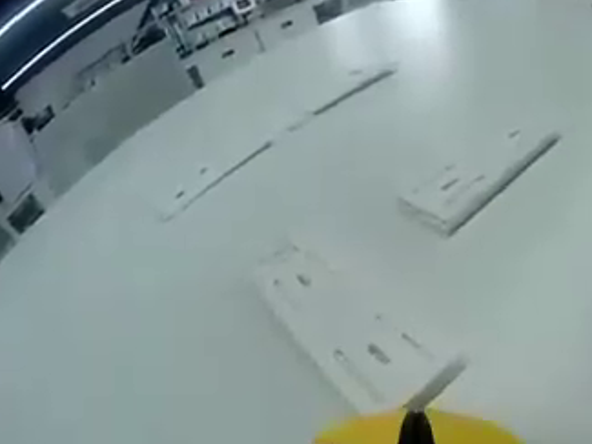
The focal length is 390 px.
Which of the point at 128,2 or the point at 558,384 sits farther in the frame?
the point at 128,2

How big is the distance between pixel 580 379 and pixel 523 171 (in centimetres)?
13.5

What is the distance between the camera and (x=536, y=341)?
118 millimetres

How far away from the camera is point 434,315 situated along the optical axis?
0.494ft

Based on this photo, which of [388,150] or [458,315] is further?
[388,150]

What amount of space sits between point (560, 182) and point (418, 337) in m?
0.121

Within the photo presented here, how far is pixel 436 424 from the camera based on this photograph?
0.090 metres

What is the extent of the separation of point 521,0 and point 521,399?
0.795 meters

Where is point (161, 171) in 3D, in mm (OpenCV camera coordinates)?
(-189, -69, 507)

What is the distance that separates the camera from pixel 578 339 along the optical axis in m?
0.109

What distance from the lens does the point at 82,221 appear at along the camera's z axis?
553 mm

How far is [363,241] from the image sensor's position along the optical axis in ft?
0.684

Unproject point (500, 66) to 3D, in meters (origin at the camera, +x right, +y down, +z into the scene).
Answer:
(0.197, -0.167, 0.333)

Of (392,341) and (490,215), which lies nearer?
(392,341)

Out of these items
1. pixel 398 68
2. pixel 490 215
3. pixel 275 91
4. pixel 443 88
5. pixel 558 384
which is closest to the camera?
pixel 558 384

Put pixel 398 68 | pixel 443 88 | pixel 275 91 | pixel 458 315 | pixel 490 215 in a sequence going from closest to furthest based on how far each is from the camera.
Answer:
pixel 458 315, pixel 490 215, pixel 443 88, pixel 398 68, pixel 275 91

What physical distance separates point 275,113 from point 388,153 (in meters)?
0.232

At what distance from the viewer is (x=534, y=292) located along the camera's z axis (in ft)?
0.440

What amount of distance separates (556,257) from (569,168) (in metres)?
0.074

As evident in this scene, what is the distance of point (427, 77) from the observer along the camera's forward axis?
374 mm

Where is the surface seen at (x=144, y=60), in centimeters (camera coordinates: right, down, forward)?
(-45.8, -45.0, 97.5)

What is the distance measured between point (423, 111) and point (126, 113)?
3.053 feet

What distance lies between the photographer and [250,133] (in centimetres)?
44.6
